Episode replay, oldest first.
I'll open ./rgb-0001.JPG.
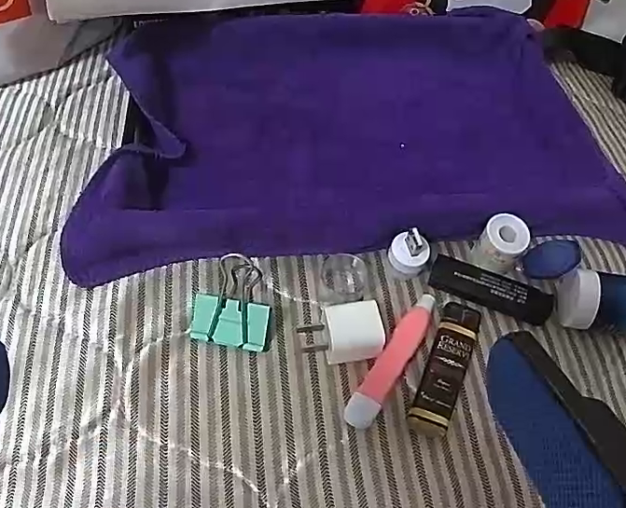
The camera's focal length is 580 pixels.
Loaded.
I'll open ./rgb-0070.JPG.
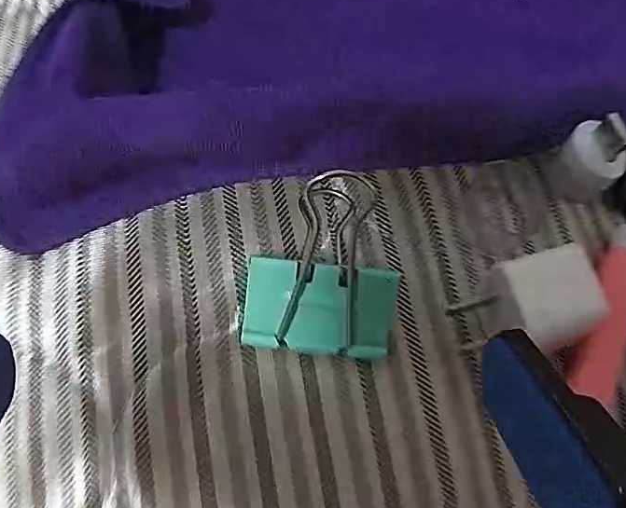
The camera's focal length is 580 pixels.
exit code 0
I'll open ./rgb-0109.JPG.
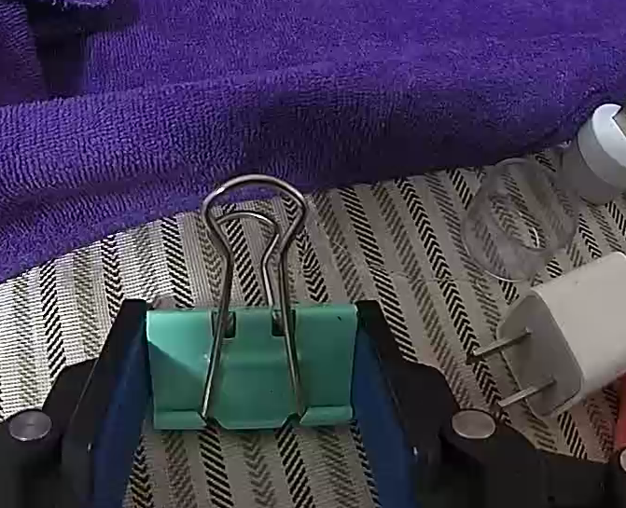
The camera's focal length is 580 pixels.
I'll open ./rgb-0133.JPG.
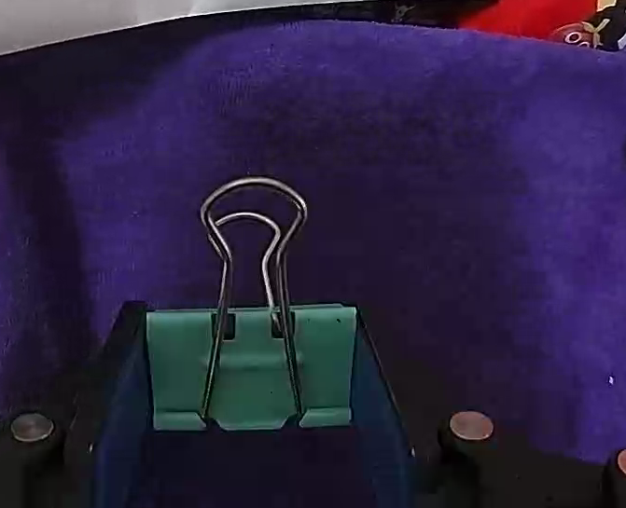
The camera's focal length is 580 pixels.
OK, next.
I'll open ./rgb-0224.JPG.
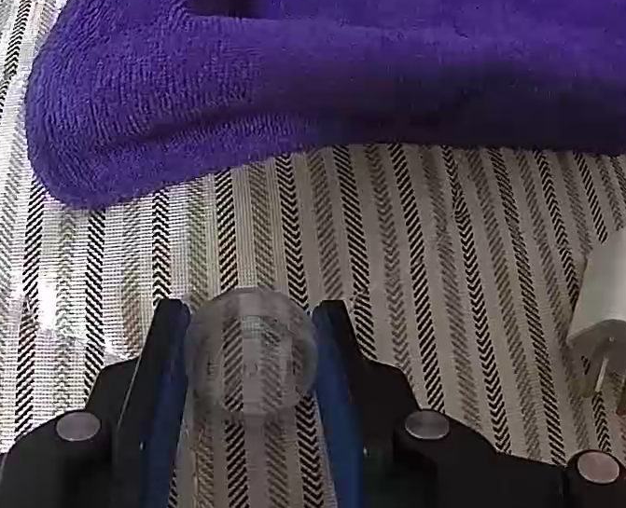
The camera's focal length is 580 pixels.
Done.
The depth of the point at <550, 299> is 148 millimetres.
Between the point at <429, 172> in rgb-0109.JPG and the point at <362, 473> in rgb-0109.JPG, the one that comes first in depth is the point at <362, 473> in rgb-0109.JPG.
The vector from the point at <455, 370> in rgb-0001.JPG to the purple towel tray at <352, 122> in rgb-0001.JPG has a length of 204 millimetres.
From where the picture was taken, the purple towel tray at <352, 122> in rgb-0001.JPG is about 417 millimetres away.
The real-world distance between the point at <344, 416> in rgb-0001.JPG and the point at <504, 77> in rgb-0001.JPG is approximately 325 millimetres.
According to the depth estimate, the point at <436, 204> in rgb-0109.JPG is 151 millimetres from the camera.
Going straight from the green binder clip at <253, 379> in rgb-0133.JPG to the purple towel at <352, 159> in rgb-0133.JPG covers 99 millimetres.
